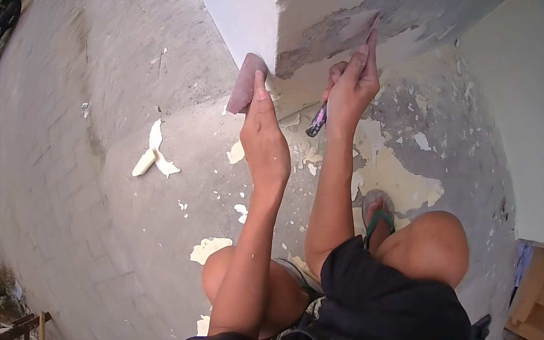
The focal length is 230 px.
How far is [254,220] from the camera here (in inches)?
10.03

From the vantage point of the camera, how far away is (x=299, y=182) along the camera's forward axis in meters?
0.62

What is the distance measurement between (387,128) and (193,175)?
0.59 m

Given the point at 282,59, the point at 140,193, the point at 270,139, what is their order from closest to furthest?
the point at 270,139, the point at 282,59, the point at 140,193

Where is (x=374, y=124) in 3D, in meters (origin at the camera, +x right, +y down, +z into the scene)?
(0.304, -0.131, 0.604)

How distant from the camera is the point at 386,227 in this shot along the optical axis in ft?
1.85

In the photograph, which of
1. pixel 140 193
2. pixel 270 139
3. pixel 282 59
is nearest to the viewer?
pixel 270 139

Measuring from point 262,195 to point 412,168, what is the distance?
564mm

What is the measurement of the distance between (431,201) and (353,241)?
47.2 centimetres

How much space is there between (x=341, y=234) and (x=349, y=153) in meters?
0.13

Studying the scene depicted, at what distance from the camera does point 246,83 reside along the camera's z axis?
0.28 metres

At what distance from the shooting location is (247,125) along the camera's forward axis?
25.8 cm

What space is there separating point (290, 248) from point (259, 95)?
49.4cm

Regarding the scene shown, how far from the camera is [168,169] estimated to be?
0.64 meters

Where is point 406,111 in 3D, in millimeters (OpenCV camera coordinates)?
(422, -178, 598)

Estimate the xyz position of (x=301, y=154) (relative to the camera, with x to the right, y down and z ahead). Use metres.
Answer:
(0.081, -0.043, 0.621)

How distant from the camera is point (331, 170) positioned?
0.30 meters

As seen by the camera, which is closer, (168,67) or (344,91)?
(344,91)

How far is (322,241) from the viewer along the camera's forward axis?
33.1 cm

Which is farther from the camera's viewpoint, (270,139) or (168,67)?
(168,67)

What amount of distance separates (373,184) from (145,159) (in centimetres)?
70.4

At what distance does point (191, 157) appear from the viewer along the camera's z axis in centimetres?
63.9

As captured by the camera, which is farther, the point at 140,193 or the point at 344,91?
the point at 140,193
